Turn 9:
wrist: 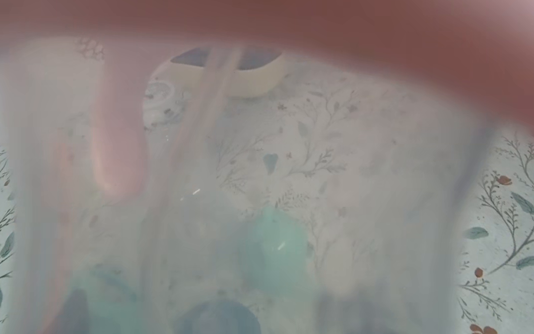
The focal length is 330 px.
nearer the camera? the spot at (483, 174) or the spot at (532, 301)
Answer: The spot at (532, 301)
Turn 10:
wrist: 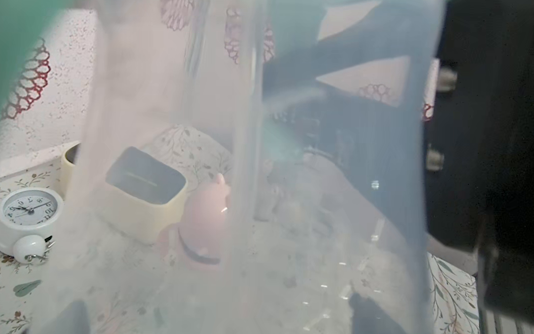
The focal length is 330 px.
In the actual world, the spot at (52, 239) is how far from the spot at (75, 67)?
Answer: ~32.3 cm
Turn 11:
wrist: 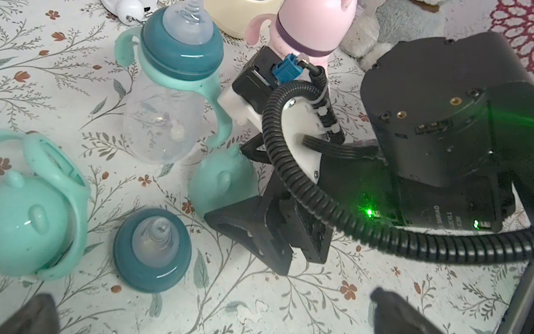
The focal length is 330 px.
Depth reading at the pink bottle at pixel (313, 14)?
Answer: ~28.9 cm
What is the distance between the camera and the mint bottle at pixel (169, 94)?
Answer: ~25.8 cm
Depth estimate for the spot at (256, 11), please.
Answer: ~45.0 cm
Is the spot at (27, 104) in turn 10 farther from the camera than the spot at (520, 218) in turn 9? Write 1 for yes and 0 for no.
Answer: 1
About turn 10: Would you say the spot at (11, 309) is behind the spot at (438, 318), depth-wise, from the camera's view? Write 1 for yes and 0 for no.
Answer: 0
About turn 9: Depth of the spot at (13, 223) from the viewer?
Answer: ~38.5 cm
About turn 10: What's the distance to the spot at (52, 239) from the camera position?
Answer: ~42.5 cm
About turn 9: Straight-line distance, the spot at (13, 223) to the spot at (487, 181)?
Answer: ~53.4 cm
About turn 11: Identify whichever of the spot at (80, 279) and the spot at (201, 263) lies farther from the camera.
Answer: The spot at (201, 263)
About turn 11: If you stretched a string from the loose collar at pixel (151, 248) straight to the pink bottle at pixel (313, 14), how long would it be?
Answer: ~23.4 cm
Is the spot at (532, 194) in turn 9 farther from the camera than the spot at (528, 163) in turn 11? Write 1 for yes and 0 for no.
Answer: 1
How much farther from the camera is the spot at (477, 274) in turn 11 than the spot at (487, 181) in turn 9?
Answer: 7.3 cm
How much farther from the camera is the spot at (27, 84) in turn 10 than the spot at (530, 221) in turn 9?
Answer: 17.5 cm
